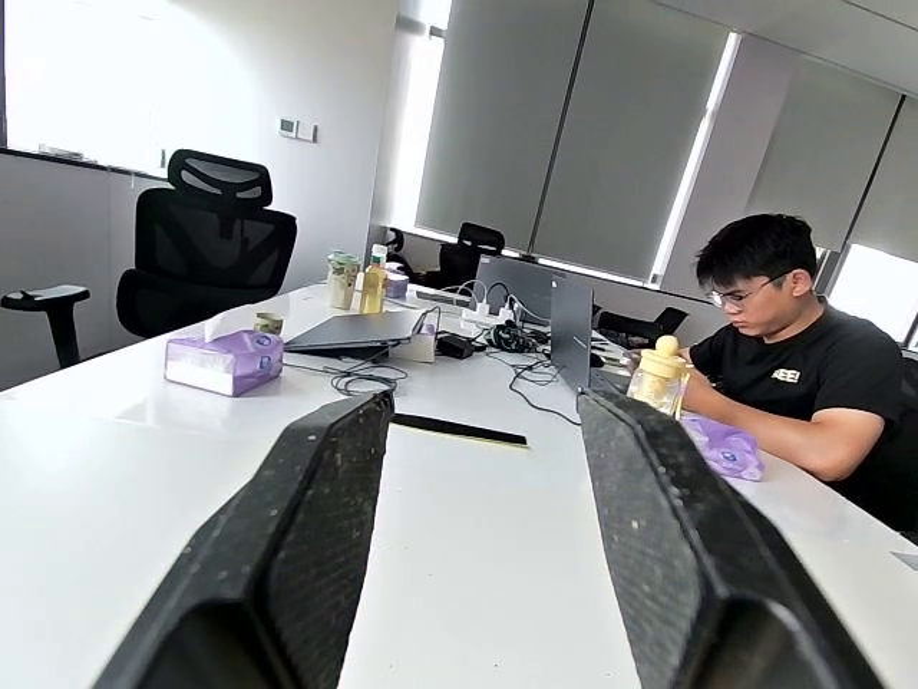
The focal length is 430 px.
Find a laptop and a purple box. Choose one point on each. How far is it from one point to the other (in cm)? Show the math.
Laptop: pixel (575, 338), depth ~ 90.0 cm
Purple box: pixel (231, 365), depth ~ 55.5 cm
Gap across the image ~ 52.3 cm
Depth gap = 90.0 - 55.5 = 34.5 cm
Distance = sqrt(gap across the image**2 + depth gap**2) = sqrt(52.3**2 + 34.5**2) = 62.7 cm
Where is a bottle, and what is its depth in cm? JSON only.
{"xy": [657, 381], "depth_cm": 71.7}
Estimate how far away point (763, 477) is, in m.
0.718
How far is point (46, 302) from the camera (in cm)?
101.2
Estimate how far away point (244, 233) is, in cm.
150.4
